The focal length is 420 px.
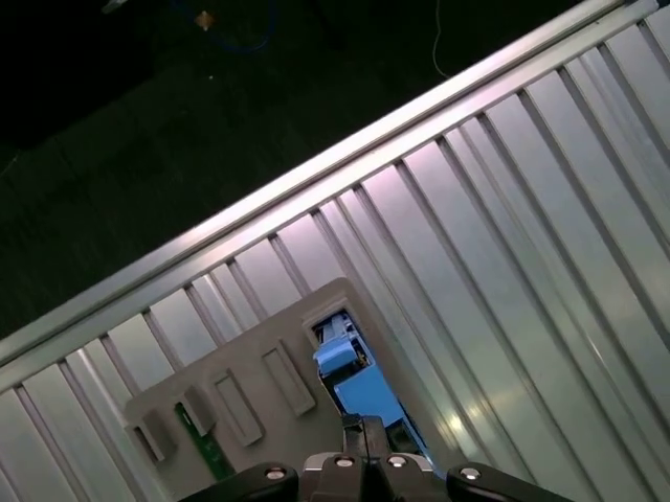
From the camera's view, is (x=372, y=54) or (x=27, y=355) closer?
(x=27, y=355)

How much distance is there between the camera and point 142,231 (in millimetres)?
1088

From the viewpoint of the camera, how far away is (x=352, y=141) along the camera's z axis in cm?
33.7

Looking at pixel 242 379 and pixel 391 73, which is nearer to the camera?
pixel 242 379

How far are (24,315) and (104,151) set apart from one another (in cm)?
48.3

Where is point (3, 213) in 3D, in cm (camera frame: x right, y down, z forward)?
(-88.4, -11.3, 109.0)

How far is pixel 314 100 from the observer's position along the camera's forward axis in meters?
1.114

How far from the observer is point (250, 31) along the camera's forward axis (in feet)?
3.698

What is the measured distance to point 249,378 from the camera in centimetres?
32.4

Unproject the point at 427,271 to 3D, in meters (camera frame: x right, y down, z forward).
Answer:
(0.075, 0.013, 0.338)

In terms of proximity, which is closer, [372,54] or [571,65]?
[571,65]

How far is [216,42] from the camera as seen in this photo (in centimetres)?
112.5

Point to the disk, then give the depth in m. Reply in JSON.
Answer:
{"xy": [367, 395], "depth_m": 0.178}

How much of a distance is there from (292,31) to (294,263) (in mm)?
1007

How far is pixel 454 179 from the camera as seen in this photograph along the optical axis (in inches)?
13.37

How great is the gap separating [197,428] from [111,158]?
1.019 m

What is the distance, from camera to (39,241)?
108.9 centimetres

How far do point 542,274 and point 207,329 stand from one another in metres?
0.278
